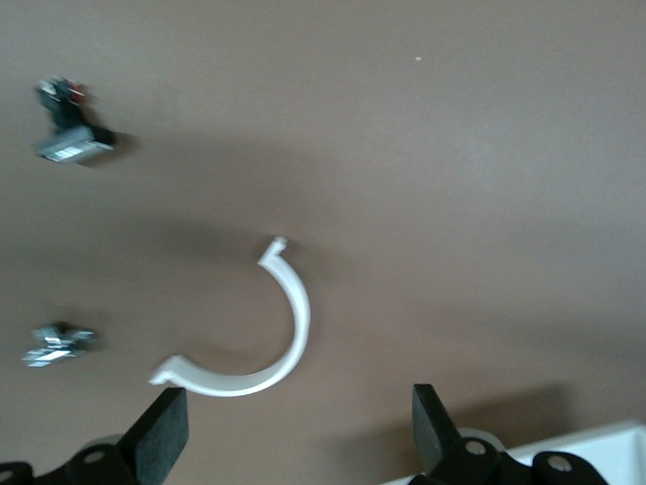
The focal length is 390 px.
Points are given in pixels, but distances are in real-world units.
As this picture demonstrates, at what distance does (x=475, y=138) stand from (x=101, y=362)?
0.435 m

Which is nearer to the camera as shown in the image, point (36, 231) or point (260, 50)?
point (260, 50)

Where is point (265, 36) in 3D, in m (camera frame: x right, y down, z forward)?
(-0.050, -0.176, 0.325)

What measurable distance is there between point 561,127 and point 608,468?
365mm

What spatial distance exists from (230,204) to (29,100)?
19.5 centimetres

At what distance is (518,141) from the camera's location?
34.6 centimetres

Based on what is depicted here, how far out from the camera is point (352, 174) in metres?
0.355

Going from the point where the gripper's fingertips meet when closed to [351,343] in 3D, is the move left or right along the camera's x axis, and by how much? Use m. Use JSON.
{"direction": "right", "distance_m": 0.037}

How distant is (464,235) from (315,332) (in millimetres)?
175

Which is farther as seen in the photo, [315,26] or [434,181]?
[434,181]

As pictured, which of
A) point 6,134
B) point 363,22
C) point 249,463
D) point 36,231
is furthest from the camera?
point 249,463

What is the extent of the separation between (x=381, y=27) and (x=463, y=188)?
15.5 cm

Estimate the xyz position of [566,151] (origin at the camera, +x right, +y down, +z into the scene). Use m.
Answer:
(0.216, -0.086, 0.347)

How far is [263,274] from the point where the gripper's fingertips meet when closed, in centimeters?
22.6

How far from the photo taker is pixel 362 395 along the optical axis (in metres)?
0.417

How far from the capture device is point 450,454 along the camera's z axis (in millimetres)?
104

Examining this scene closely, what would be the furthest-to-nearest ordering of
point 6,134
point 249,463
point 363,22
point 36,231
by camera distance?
point 249,463 → point 36,231 → point 6,134 → point 363,22

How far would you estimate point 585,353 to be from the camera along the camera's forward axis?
1.311ft

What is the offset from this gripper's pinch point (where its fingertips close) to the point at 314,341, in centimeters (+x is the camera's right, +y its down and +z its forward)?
(-0.2, 3.4, 23.7)

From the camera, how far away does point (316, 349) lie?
1.323 ft

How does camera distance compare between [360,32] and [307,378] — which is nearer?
[360,32]

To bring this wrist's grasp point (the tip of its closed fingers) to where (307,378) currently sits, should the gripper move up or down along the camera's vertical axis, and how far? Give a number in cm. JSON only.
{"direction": "down", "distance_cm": 7.7}

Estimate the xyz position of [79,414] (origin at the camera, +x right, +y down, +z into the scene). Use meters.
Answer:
(-0.273, 0.186, 0.429)

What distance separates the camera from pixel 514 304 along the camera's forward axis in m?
0.387

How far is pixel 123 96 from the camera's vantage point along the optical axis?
0.339 meters

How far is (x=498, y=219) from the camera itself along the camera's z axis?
364 millimetres

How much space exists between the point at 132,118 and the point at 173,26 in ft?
0.279
